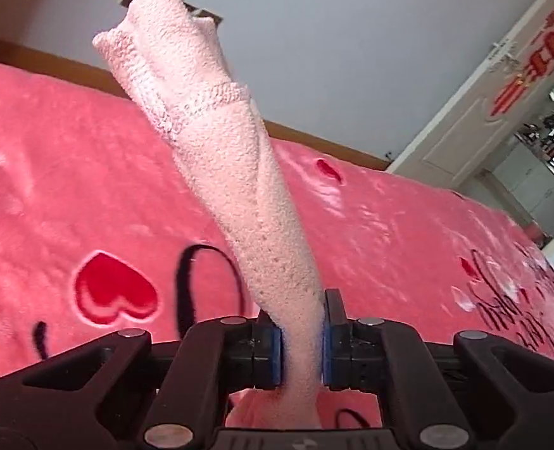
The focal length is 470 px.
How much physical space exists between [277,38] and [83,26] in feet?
2.135

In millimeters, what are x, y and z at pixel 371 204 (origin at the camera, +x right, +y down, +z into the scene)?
(103, -22, 510)

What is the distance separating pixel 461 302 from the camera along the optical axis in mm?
476

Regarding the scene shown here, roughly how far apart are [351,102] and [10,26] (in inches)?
53.10

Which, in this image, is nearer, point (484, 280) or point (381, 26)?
point (484, 280)

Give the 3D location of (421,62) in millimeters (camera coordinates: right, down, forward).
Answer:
(623, -700, 1893)

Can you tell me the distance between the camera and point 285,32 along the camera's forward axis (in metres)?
1.499

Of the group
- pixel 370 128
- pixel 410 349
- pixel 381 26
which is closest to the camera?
pixel 410 349

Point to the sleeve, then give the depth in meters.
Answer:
(235,172), 0.110 meters

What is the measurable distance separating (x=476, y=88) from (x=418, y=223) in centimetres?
187.1

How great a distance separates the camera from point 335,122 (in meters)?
1.959

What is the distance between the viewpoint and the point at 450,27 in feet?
5.907

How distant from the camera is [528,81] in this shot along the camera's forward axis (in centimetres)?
228.7

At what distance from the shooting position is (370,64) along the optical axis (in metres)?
1.776

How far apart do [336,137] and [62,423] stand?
2.029 meters

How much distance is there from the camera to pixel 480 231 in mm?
761

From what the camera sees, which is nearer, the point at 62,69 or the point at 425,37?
the point at 62,69

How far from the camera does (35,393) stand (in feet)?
0.226
